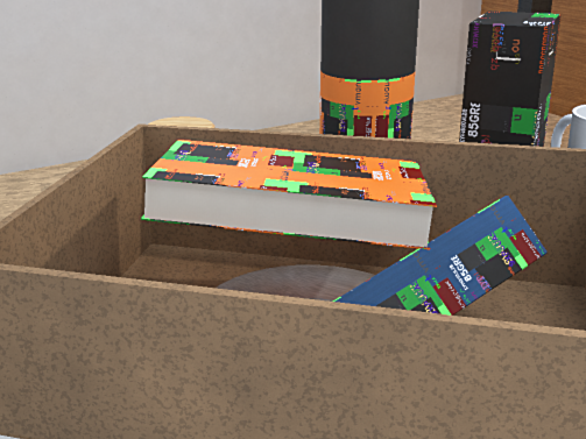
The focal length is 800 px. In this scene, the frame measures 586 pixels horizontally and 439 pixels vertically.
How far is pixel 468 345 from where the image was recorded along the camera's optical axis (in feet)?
1.311

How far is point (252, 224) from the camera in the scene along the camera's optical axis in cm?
53.6

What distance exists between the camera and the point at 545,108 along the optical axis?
0.827 meters

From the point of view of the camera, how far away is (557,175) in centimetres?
65.5

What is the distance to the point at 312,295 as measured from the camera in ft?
2.156

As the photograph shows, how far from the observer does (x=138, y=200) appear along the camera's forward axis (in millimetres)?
720

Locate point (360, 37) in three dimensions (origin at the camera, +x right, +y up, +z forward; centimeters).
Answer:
(5.9, 15.9, 70.9)

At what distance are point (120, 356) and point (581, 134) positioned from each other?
0.534m

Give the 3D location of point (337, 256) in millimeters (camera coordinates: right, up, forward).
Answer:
(39, -34, 724)

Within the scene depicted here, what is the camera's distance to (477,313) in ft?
2.108

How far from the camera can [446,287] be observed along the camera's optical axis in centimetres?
52.9

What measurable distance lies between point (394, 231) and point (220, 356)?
0.159m
